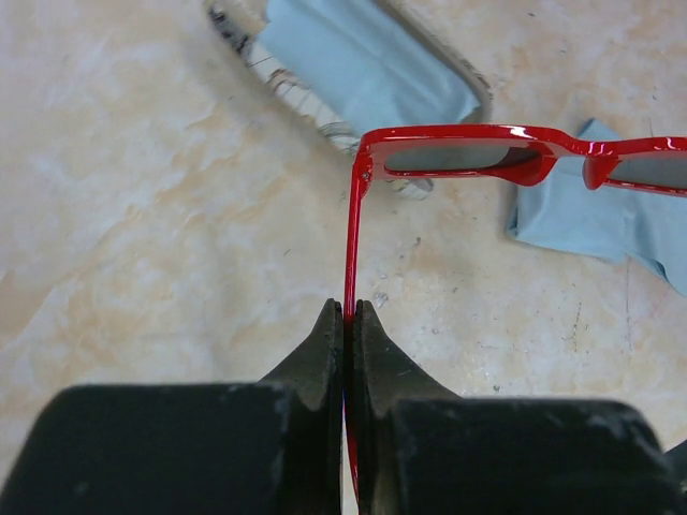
> Along the viewing direction, how far away is the point at (470, 373), in cm?
25.3 cm
> Of the point at (228, 270) and the red sunglasses at (446, 160), which sits deeper in the scene?
The point at (228, 270)
> Am I right that the point at (509, 311) is closer to the camera than the point at (493, 137), or not? Yes or no?
No
> What is the depth value of the point at (588, 85), in cm?
29.7 cm
> Less than 20 cm from the camera: is that where the point at (470, 40) is? Yes or no?
No
